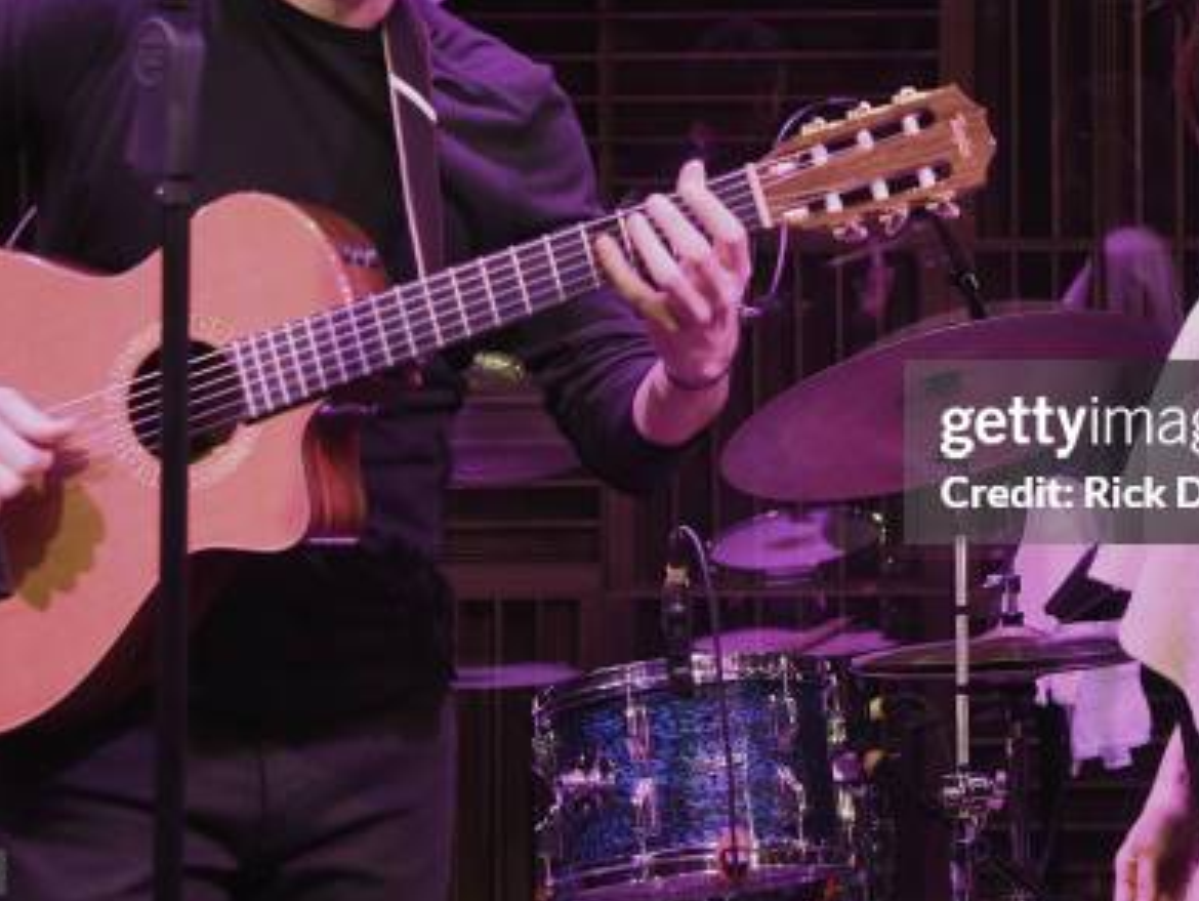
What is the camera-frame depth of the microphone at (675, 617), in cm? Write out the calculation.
Edges: (675, 554), (678, 694)
Physical size parallel to the image plane: about 30.0 cm
Size in the image = sqrt((678 - 675)^2 + (694 - 554)^2) = 140 px
Focal length: about 2360 px
Distance = focal length * physical size / size in the image = 2360 * 30.0 / 140 = 505.7 cm
